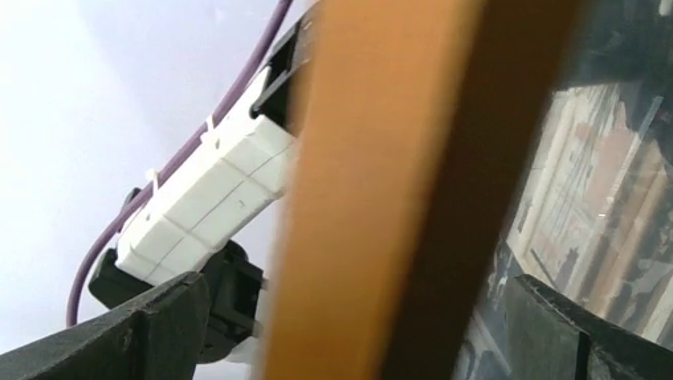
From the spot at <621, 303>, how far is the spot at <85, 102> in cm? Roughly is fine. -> 74 cm
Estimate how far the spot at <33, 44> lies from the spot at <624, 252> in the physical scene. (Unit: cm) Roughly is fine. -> 79 cm
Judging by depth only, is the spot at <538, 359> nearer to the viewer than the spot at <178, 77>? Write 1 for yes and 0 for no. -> 1
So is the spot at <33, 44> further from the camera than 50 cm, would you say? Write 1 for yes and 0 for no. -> 1
